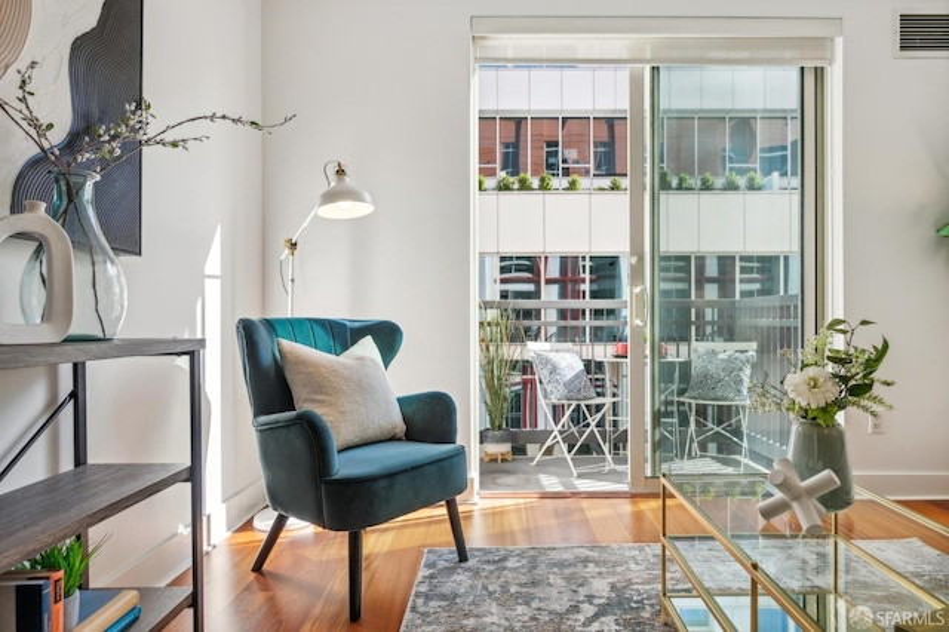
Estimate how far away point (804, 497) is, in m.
1.54
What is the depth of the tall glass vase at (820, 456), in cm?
171.0
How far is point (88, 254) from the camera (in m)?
1.46
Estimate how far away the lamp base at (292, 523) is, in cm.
280.6
